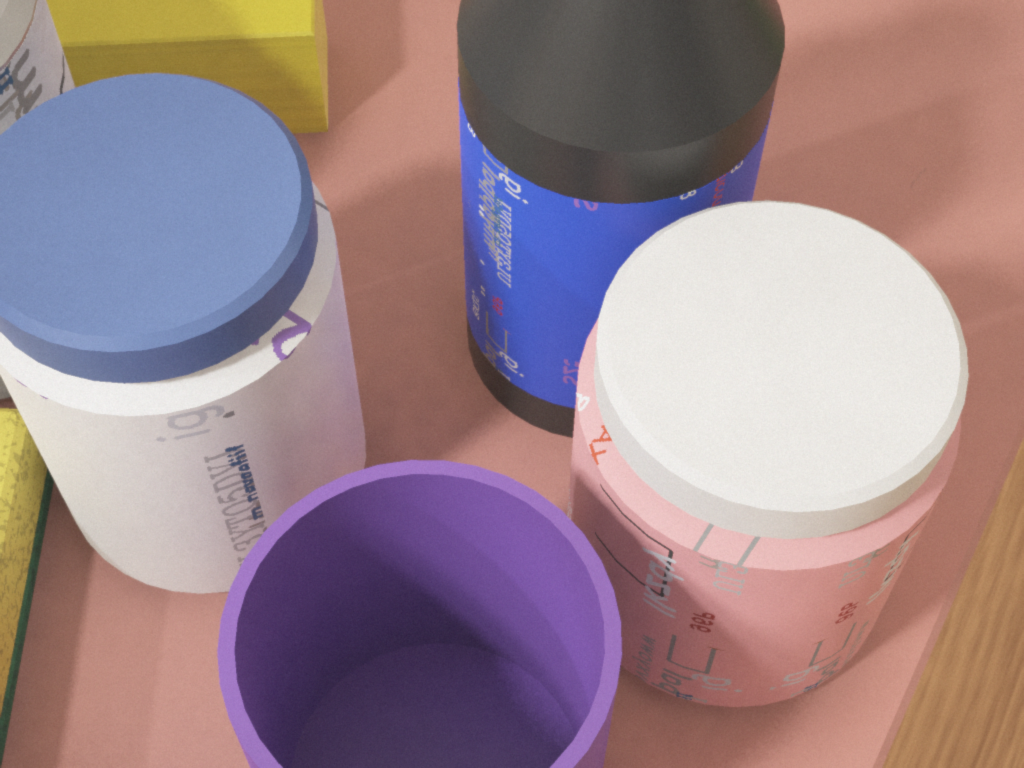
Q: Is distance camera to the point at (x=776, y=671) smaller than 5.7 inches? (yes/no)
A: No
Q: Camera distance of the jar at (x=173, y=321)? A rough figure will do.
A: That's 11 inches.
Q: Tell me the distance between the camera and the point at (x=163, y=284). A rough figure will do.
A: Its depth is about 12 inches.
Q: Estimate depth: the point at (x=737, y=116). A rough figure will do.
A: Roughly 12 inches.
